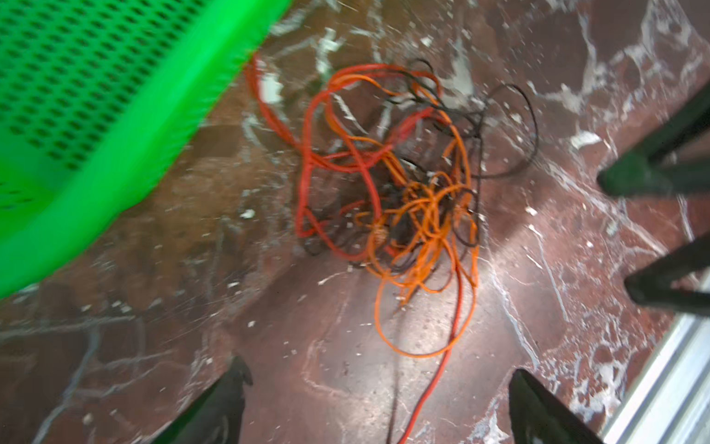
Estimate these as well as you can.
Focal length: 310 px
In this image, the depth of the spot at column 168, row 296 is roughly 7.8 inches.
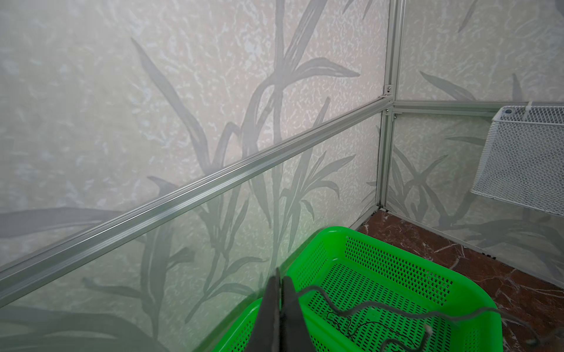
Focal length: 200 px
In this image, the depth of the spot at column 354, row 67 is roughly 20.9 inches.
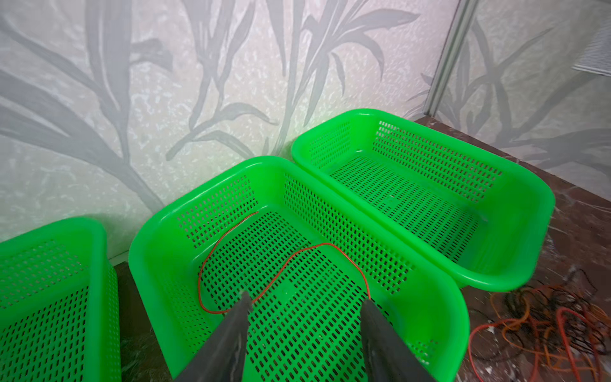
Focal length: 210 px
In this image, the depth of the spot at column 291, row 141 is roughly 19.4 inches.
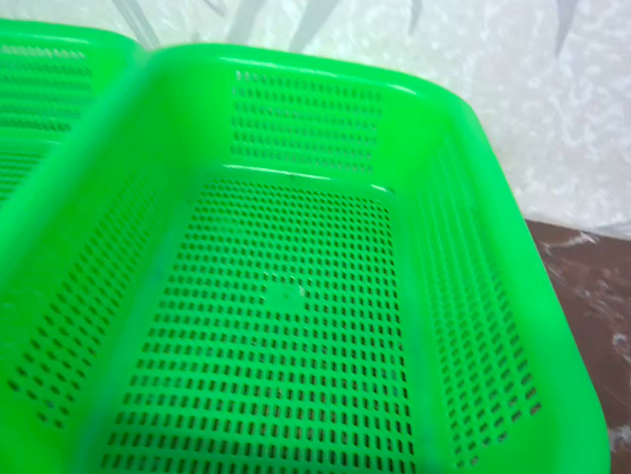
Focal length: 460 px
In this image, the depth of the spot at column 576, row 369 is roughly 7.4 inches.
